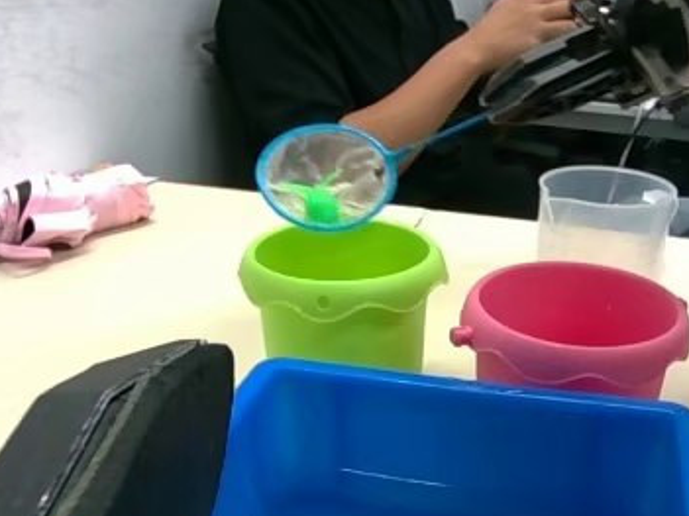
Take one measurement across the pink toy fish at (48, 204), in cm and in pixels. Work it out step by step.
Physical size ≈ 6.1 cm
Opposite edges: (39, 177), (64, 245)
Apparent size = sqrt((64 - 39)^2 + (245 - 177)^2) = 72 px
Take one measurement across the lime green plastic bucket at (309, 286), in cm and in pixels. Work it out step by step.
Physical size ≈ 9.9 cm
Opposite edges: (241, 279), (426, 300)
Apparent size = sqrt((426 - 241)^2 + (300 - 279)^2) = 186 px
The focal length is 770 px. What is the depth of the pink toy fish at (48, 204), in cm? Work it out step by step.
Depth = focal length * physical size / apparent size = 770 * 6.1 / 72 = 65.2 cm
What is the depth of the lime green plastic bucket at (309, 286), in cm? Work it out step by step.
Depth = focal length * physical size / apparent size = 770 * 9.9 / 186 = 41.0 cm
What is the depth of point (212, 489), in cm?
9.3
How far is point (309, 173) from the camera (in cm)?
44.0
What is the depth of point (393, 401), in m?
0.333
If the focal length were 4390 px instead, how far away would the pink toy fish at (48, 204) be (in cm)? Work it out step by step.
Depth = focal length * physical size / apparent size = 4390 * 6.1 / 72 = 371.9 cm
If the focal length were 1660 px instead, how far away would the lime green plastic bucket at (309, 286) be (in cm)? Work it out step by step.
Depth = focal length * physical size / apparent size = 1660 * 9.9 / 186 = 88.4 cm
